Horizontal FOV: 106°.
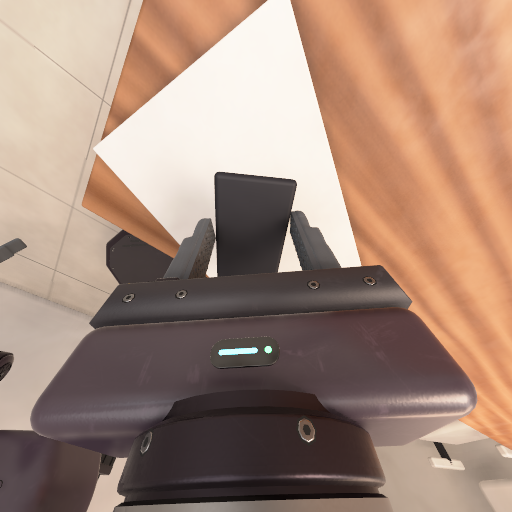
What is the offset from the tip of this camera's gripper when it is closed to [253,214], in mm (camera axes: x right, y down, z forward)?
(2, -6, -13)

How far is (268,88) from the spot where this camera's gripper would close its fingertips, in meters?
0.12

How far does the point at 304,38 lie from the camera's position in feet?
0.51

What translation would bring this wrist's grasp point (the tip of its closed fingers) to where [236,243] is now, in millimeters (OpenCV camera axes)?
(-13, 15, 3)

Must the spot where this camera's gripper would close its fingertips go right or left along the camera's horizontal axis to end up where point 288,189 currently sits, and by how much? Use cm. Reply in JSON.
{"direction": "right", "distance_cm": 2.7}

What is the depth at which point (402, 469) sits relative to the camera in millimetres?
1991

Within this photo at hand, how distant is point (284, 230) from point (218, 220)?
54 mm

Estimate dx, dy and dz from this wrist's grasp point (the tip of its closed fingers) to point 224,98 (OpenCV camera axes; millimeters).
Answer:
(-25, -117, 12)

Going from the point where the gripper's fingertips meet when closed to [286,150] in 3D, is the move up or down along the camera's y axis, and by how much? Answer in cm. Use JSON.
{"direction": "up", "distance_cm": 8.3}

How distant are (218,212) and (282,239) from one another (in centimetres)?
5.7

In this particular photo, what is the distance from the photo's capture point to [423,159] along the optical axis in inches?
8.14

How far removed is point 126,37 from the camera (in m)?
0.66

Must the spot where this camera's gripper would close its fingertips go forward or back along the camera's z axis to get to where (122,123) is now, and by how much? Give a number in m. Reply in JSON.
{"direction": "forward", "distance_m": 0.025}

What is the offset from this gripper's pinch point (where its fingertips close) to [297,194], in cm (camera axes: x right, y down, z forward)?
(5.2, -4.6, 6.2)

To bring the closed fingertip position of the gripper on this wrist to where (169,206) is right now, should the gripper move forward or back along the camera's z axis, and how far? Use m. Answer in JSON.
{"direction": "forward", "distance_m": 0.074}

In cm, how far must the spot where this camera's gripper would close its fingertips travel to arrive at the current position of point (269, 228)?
1.6

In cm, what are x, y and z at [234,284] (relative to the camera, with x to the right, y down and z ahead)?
(-0.8, 1.1, 7.5)

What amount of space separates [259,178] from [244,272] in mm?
88

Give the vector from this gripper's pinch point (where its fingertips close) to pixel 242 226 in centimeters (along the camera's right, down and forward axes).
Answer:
(-0.7, 0.2, -0.7)

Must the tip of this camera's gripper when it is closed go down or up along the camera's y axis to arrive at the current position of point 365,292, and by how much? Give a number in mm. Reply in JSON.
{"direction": "down", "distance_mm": 39}
